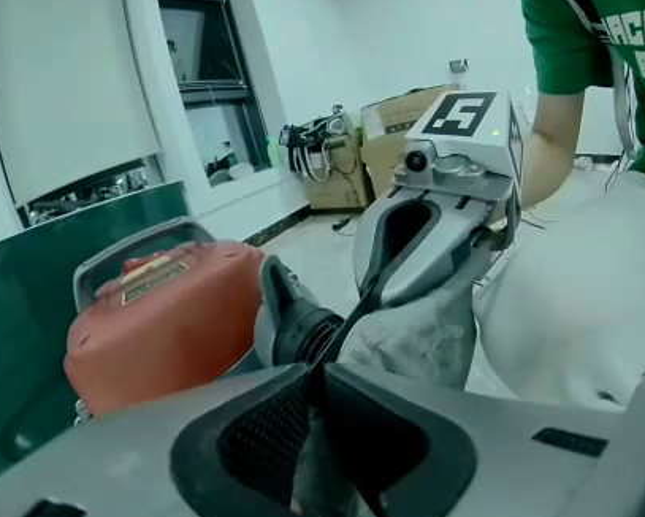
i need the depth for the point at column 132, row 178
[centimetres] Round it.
Somewhere near 103cm.
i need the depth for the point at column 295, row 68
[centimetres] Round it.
Somewhere near 153cm.
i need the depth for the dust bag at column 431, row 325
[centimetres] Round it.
Somewhere near 13cm.
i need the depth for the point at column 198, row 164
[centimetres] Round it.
Somewhere near 111cm.
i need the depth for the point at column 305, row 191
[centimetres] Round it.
Somewhere near 176cm.
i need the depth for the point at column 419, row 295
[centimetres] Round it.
Somewhere near 14cm.
